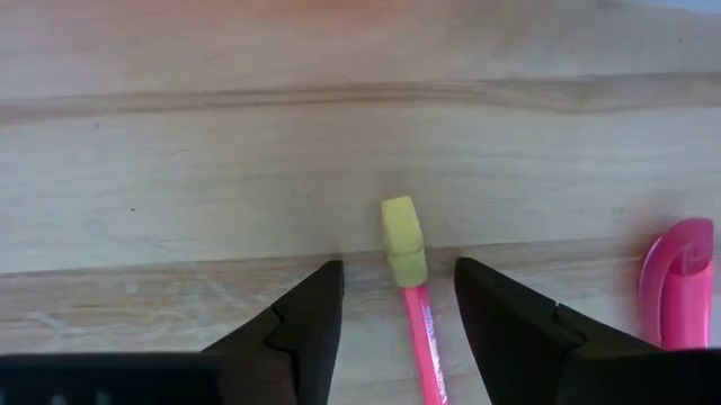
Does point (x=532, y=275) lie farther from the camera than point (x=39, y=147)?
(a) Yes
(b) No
a
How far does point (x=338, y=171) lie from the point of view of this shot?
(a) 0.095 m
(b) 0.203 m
a
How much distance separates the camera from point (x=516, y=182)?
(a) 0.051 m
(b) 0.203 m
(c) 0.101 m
c
